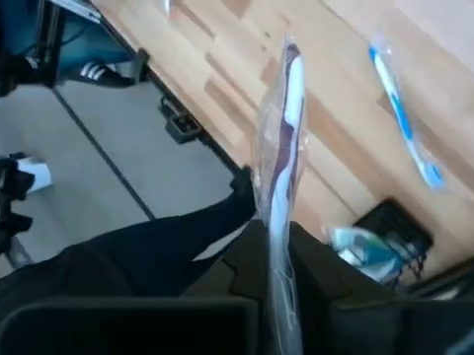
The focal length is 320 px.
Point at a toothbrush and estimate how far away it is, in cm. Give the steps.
Position in the image: (427, 168)
Edges: (369, 49), (437, 188)
Size in the image = √((437 − 369)² + (188 − 49)²) = 155 px
Actual size ≈ 18.7 cm
Distance = focal length × actual size / size in the image = 320 × 18.7 / 155 = 38.6 cm
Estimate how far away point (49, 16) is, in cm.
72.5
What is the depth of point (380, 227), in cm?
42.8
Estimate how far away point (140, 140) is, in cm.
204.9
